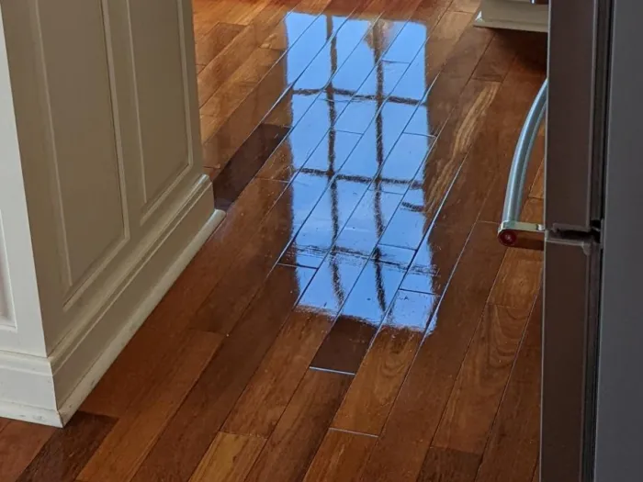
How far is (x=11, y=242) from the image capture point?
6.12ft

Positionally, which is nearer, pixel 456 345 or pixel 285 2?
pixel 456 345

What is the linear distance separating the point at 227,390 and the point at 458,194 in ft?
2.97

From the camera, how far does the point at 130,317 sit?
7.39 ft

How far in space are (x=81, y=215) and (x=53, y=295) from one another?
0.52ft

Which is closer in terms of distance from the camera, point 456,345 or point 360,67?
point 456,345

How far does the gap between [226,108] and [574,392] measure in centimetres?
219

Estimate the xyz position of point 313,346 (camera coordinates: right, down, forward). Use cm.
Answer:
(-2, 21, 222)

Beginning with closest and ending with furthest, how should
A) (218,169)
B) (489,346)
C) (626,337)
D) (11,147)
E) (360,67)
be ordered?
(626,337)
(11,147)
(489,346)
(218,169)
(360,67)

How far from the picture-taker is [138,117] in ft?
7.18

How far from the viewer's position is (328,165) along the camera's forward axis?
9.41 feet

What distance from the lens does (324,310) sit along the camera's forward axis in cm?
232

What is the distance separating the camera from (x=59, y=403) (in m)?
2.01

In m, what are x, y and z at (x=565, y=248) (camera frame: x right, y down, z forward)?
(0.24, 0.01, 1.06)

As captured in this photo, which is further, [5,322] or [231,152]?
[231,152]

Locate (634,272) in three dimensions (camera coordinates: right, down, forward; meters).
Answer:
(0.28, 0.03, 0.99)

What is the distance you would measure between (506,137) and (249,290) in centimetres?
96

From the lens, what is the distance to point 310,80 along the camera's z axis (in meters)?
3.34

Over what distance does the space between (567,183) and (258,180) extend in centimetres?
181

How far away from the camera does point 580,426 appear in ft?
3.70

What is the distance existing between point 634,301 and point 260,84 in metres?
2.42

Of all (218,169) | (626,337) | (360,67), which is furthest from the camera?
(360,67)

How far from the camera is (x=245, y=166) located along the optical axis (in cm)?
287
